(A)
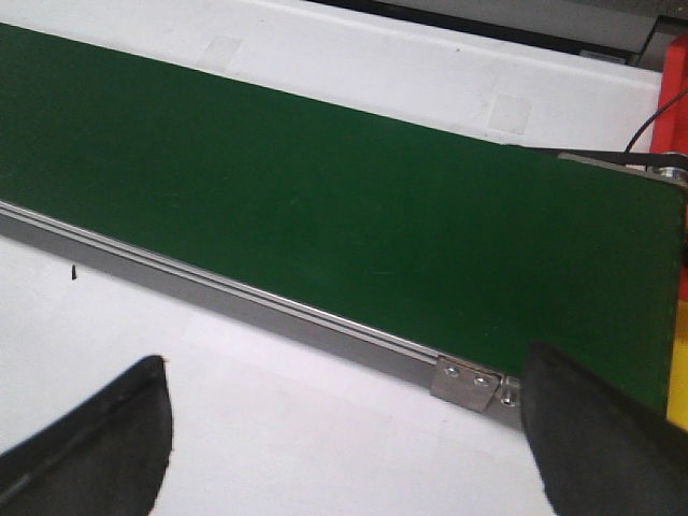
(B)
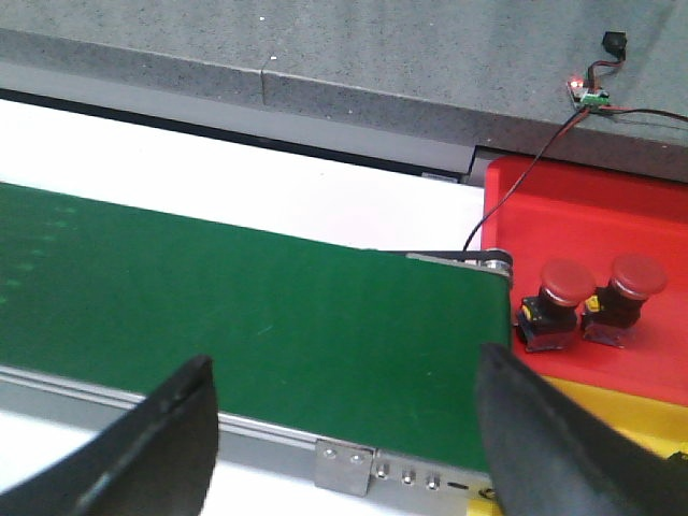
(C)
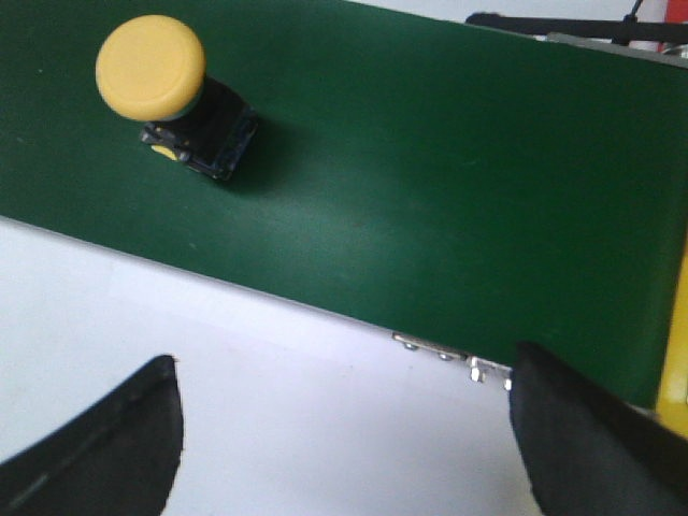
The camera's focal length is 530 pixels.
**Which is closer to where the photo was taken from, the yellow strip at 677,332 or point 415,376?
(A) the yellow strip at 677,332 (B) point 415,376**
A

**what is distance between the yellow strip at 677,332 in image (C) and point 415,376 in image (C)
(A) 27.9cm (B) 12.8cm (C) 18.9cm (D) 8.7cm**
B

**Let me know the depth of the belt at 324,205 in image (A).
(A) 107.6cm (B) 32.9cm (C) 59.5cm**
B

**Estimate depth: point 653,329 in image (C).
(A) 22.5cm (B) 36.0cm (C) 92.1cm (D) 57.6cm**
A

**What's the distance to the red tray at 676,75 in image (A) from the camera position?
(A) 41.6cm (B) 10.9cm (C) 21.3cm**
A

